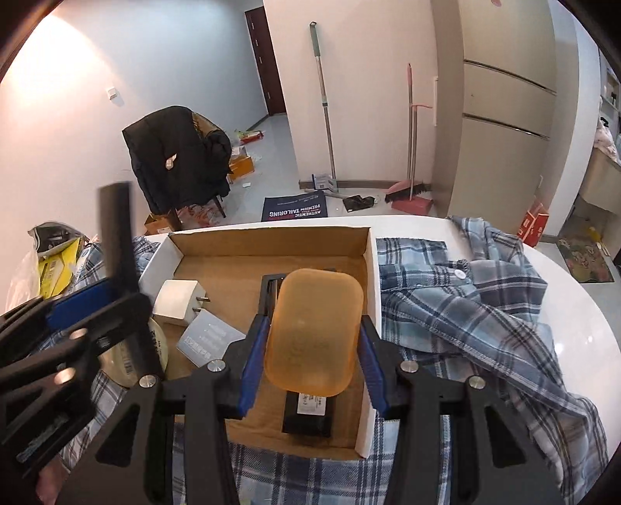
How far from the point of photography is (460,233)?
25.0cm

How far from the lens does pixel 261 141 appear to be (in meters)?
2.76

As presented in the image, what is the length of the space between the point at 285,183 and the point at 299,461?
1.90m

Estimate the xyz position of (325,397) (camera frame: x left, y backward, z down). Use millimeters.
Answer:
(-11, -144, 95)

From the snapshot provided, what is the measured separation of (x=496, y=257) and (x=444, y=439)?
179 mm

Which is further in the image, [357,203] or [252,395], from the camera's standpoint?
[357,203]

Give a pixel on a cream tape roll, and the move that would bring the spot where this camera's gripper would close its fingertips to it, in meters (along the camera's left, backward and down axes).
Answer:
[131,361], offset (0.115, 0.018, 0.029)

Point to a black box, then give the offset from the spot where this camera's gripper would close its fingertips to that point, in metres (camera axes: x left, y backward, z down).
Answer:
[308,416], offset (0.002, -0.008, 0.070)

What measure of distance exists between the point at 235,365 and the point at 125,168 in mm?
2075

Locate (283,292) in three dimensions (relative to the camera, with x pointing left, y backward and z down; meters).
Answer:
(0.013, -0.116, 0.016)

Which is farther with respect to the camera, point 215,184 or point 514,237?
point 215,184

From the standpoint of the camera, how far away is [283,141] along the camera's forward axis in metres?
2.61

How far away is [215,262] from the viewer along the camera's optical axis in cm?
26.6

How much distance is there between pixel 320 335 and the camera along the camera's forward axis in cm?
10.5

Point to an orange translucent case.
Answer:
[314,322]

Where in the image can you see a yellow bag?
(58, 267)

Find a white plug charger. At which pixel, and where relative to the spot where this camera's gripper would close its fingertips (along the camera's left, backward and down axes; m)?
(177, 301), offset (0.135, -0.084, 0.005)

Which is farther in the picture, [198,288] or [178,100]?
[178,100]

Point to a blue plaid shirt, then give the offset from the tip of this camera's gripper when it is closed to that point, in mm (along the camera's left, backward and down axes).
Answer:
(465, 310), offset (-123, -28, 4)

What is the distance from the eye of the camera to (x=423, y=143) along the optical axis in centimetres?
123.9

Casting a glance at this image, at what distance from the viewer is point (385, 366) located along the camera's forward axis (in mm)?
79

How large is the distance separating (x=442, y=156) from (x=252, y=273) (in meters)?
1.34

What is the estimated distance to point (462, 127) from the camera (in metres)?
0.75
